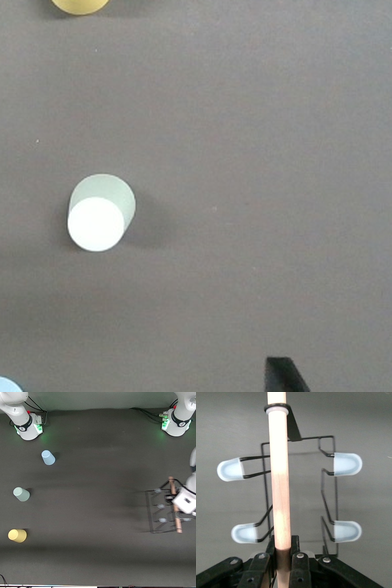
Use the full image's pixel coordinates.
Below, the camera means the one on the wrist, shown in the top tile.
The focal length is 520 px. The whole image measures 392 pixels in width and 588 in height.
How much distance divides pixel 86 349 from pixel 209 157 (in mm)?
278

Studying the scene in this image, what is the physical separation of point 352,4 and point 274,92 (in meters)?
0.12

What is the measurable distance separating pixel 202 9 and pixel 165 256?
279mm

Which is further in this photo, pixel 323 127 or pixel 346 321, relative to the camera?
pixel 346 321

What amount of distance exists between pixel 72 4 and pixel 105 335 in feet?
1.25

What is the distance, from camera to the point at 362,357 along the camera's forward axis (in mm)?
655

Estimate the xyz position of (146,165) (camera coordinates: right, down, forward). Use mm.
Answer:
(-57, -35, 581)

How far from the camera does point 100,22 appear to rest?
1.784 ft

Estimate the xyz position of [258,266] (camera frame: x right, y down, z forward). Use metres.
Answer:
(0.072, 0.083, 0.618)

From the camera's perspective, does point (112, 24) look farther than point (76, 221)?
Yes

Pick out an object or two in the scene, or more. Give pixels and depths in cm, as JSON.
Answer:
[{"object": "green cup", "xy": [101, 213], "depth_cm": 49.1}]

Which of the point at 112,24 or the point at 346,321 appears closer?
the point at 112,24

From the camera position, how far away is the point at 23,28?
537 millimetres

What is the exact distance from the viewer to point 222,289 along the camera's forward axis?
620 mm

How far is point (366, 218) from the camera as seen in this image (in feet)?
2.03

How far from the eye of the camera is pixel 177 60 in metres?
0.56

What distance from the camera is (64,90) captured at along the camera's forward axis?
1.819 feet

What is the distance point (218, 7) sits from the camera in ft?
1.82
